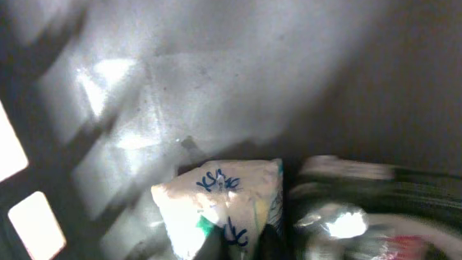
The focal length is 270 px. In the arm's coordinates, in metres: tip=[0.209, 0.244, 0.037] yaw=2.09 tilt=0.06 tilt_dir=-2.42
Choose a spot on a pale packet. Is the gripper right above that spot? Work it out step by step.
Pale packet: pixel (219, 195)
Spot straight below the gripper: (235, 240)
Error right in the image: about -0.005 m
Error up in the image: about 0.020 m
Image right, in the arm's axes = (cos(yaw), sin(yaw)) = (cos(2.09), sin(2.09)) = (-0.496, 0.868)
Image up, in the arm's axes = (-sin(yaw), cos(yaw)) = (-0.868, -0.496)
Move = error right * image right + error up * image up = -0.005 * (-0.496, 0.868) + 0.020 * (-0.868, -0.496) = (-0.015, -0.014) m
Target = tip + move = (0.209, 0.244) + (-0.015, -0.014) = (0.194, 0.230) m
Distance to move = sqrt((-0.015)^2 + (-0.014)^2) = 0.021 m
Lined up (within 0.02 m)? 0.021 >= 0.02, so no
